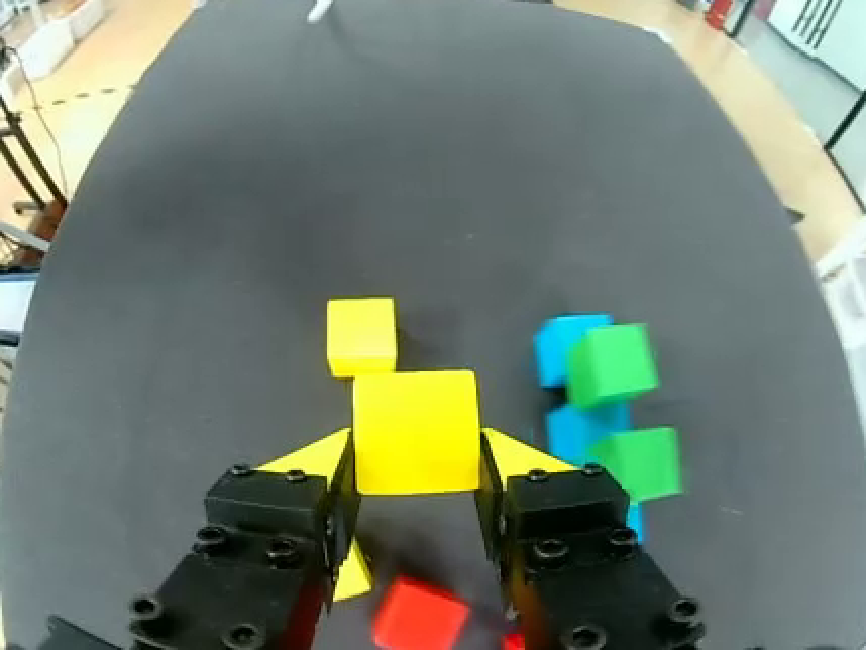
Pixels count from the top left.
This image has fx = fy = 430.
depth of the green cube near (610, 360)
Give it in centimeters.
16.7 centimeters

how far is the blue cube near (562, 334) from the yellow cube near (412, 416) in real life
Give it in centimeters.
11.6 centimeters

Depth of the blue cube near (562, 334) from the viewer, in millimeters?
203 millimeters

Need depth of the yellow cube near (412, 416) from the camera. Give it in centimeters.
11.1 centimeters

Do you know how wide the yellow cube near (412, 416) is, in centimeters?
3.3 centimeters

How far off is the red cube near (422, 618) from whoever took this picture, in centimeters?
13.0 centimeters

